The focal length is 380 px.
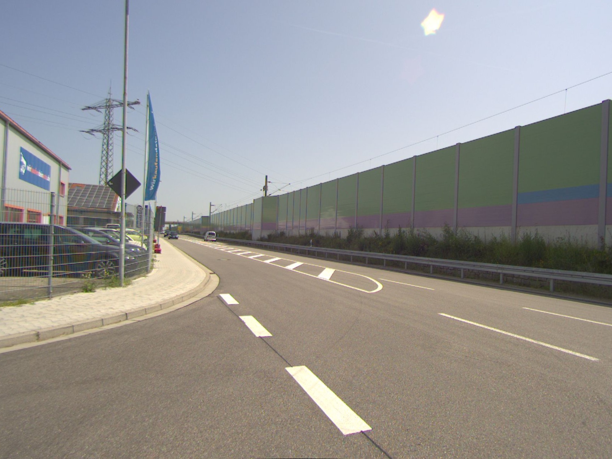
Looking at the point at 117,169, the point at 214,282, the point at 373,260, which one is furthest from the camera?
the point at 373,260

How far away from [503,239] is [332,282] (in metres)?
10.4

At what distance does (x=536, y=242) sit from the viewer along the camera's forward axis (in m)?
15.7

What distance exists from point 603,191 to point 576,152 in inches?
77.8

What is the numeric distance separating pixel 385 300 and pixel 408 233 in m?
14.5

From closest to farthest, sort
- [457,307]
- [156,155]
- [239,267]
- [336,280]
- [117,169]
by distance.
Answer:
[457,307] < [117,169] < [336,280] < [239,267] < [156,155]

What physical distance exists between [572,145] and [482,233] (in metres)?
5.59

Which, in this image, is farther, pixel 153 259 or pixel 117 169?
pixel 153 259

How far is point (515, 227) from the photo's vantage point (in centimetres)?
1774

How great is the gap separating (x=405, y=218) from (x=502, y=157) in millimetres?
7826

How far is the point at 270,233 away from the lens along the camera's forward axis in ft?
164

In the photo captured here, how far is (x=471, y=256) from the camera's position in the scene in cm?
1852

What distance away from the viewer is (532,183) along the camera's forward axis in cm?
1702

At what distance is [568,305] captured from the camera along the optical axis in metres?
9.33

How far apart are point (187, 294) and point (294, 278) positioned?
4.39 meters

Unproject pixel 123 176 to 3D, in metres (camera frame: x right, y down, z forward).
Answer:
(-4.64, -1.29, 9.54)

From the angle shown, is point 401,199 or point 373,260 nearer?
point 373,260

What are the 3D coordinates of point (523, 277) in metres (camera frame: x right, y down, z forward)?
(8.75, 1.86, 15.18)

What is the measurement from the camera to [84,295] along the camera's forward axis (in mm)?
7786

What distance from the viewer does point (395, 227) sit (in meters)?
26.2

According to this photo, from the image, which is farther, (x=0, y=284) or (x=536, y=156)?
(x=536, y=156)

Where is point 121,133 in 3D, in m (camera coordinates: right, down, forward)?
(-4.62, -2.31, 9.42)

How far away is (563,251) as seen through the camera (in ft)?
47.1
